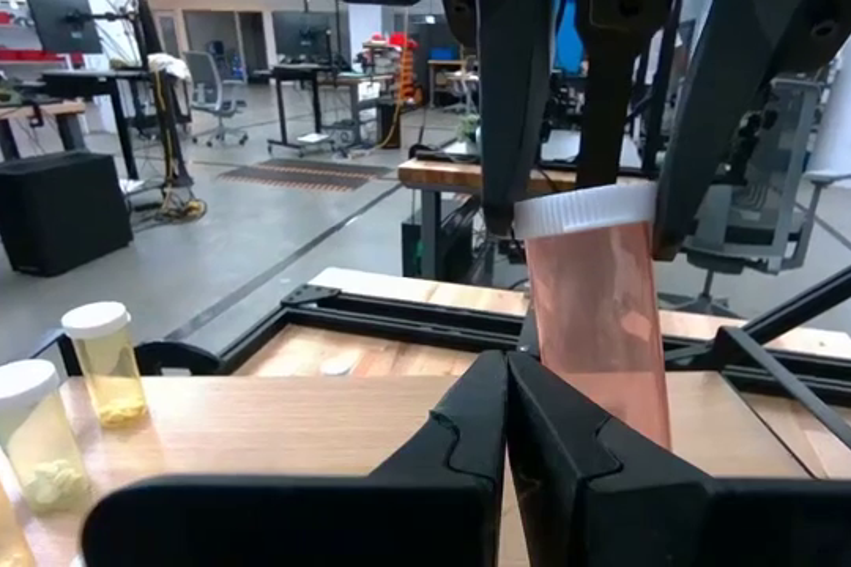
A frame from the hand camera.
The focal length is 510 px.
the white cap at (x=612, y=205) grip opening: 10 mm
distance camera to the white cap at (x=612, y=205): 131 mm
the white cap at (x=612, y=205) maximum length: 37 mm
